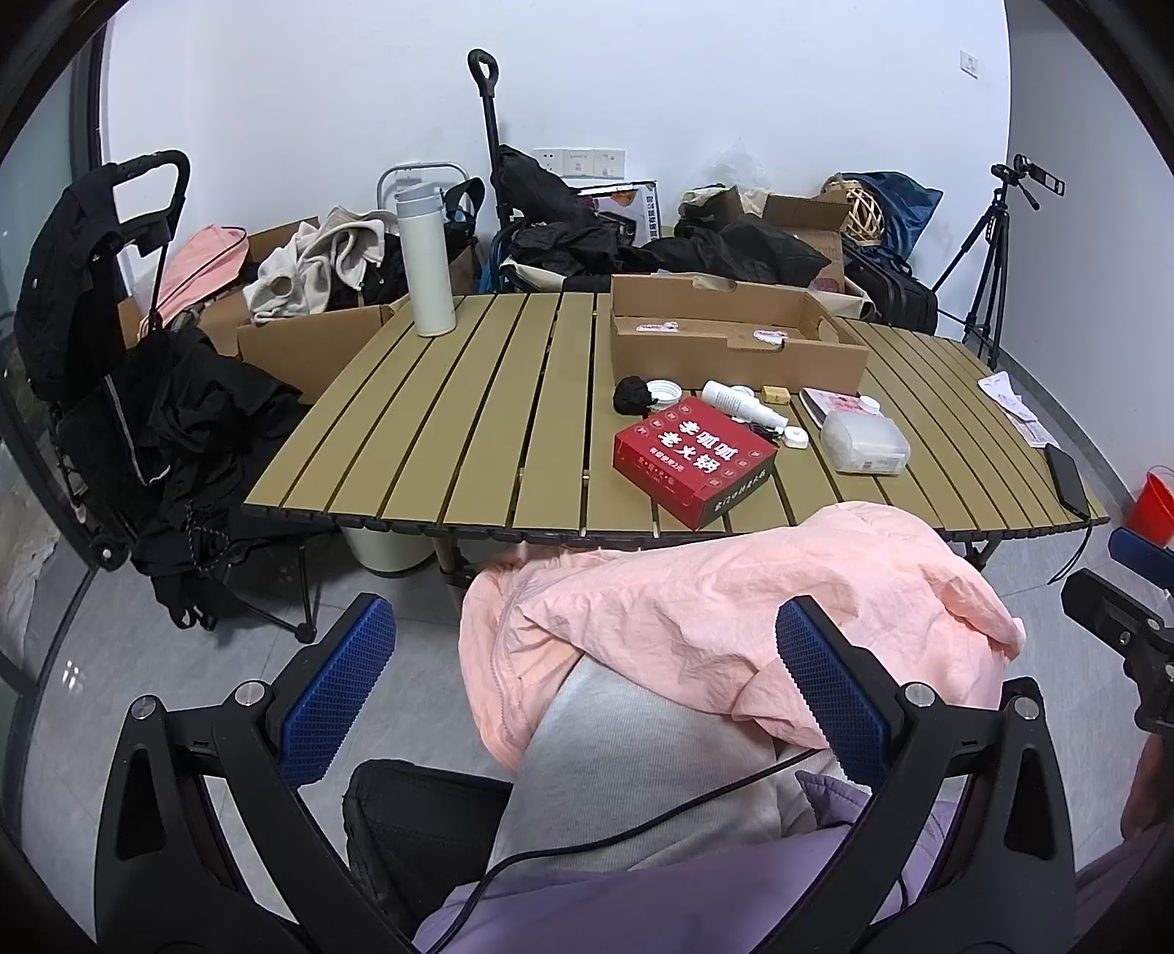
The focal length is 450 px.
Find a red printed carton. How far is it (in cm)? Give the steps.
Pixel: (690, 459)
Endpoints: (648, 418), (743, 498)
Size in the image = √((743 - 648)² + (498 - 418)²) = 124 px
True size ≈ 10.8 cm
Distance = focal length × true size / size in the image = 450 × 10.8 / 124 = 39.2 cm
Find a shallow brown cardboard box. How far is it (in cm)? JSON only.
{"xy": [719, 316], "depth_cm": 63.8}
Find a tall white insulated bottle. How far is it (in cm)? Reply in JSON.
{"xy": [417, 207], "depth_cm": 48.9}
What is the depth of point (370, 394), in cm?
50.2
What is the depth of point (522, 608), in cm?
29.8
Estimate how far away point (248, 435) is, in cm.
64.9
